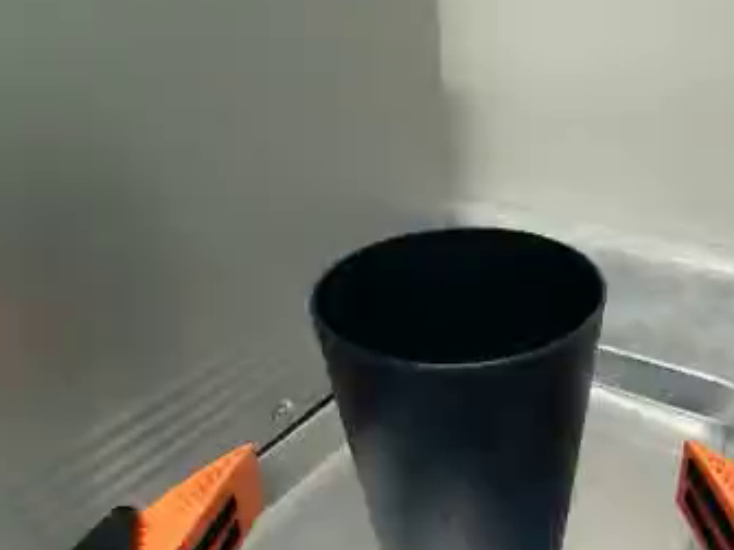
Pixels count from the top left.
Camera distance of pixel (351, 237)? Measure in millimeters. It's 315mm away.
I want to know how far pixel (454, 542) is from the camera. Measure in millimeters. Maybe 152mm.
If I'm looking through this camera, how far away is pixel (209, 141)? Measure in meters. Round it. 0.24m from the camera.
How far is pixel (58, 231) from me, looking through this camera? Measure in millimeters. Roughly 204mm from the viewpoint.
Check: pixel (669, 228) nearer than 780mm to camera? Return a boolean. True
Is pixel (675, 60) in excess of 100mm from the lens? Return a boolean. True
